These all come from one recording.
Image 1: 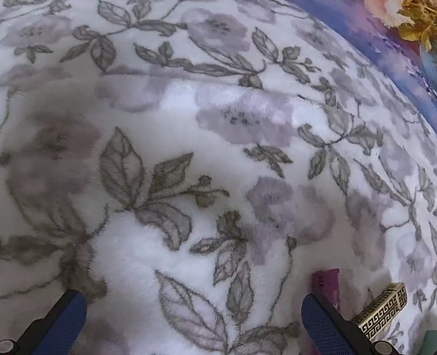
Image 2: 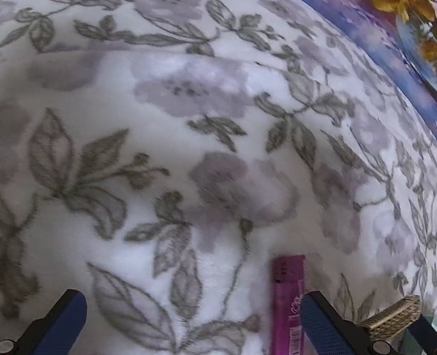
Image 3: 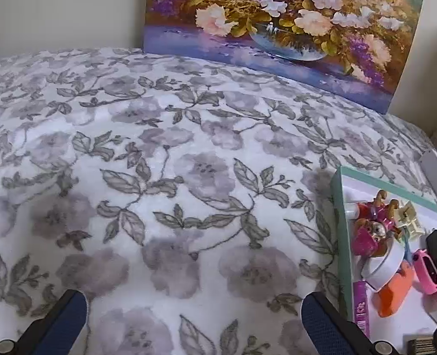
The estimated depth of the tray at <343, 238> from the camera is 0.247 meters.
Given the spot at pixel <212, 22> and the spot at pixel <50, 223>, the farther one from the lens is the spot at pixel <212, 22>.
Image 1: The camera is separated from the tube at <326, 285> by 0.148 meters.
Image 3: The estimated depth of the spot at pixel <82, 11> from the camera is 0.496 meters.
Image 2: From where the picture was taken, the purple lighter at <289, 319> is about 0.128 meters away.
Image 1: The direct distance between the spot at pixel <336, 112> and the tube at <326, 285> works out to 0.141 meters.
